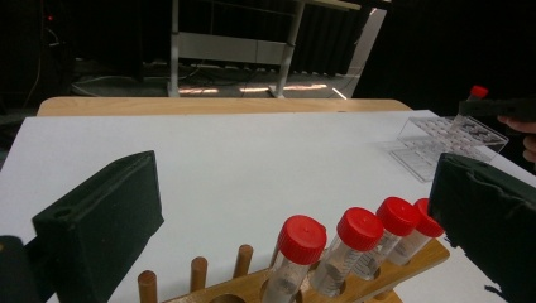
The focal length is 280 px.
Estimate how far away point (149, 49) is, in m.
2.03
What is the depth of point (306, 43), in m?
2.42
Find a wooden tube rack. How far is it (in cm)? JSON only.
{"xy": [243, 289], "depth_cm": 14.5}
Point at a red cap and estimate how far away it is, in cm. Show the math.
Location: (302, 239)
Endpoints: (291, 260), (312, 219)
Apparent size = √((312 - 291)² + (260 - 219)²) = 46 px
True size ≈ 2.1 cm
Distance = focal length · true size / apparent size = 280 · 2.1 / 46 = 12.8 cm
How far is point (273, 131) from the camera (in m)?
0.45
